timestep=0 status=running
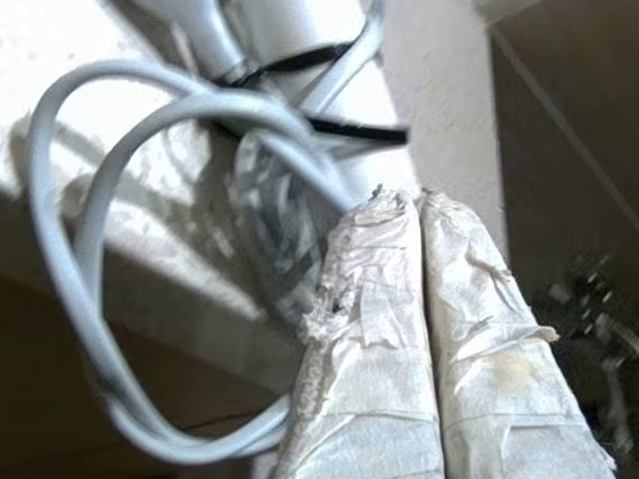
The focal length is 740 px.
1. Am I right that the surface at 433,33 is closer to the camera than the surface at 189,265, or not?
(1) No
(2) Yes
(1) No
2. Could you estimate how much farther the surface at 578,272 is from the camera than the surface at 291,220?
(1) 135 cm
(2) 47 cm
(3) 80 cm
(2) 47 cm
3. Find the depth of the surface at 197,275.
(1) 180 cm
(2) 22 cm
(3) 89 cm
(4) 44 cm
(2) 22 cm
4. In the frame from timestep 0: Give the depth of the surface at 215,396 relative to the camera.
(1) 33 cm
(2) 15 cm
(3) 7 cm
(1) 33 cm
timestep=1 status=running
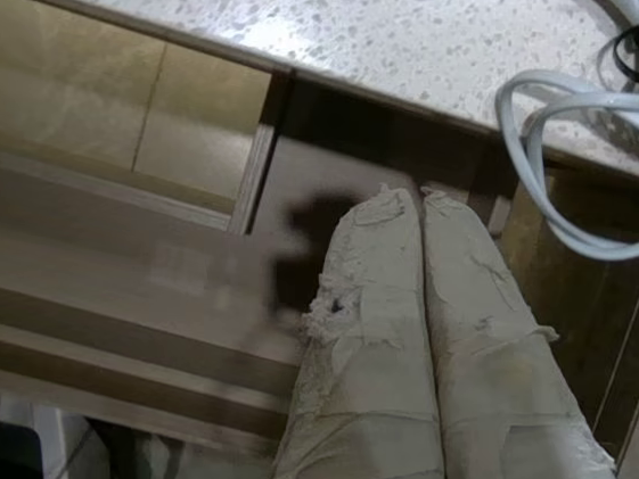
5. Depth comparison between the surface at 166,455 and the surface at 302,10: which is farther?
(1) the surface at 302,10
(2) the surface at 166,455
(2) the surface at 166,455
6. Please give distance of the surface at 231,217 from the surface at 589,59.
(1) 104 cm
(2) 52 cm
(2) 52 cm
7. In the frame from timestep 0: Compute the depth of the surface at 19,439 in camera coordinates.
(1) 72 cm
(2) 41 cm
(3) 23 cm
(2) 41 cm
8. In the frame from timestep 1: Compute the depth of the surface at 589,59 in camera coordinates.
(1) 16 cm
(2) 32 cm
(2) 32 cm
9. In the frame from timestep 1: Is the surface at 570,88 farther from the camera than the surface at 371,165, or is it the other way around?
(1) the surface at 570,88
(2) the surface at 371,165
(2) the surface at 371,165
